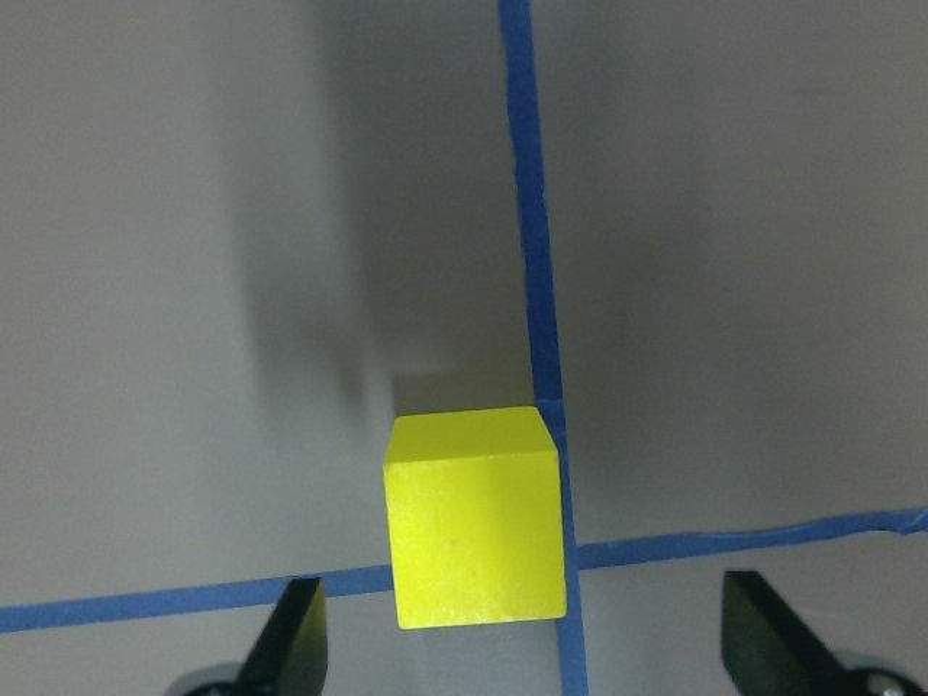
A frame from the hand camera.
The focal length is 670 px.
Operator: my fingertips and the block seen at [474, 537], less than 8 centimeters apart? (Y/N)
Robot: Y
